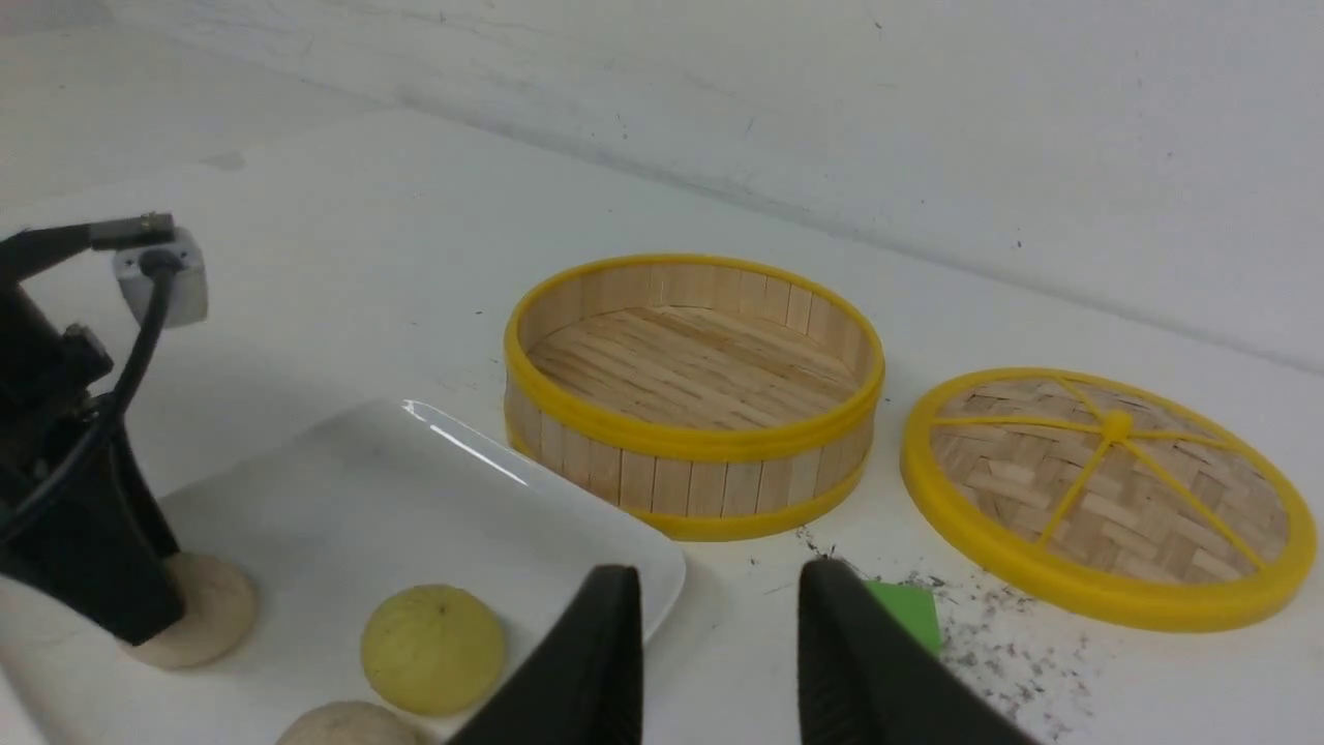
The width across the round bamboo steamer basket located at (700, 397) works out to 21 centimeters.
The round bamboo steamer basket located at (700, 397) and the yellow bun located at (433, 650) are 24 centimeters apart.
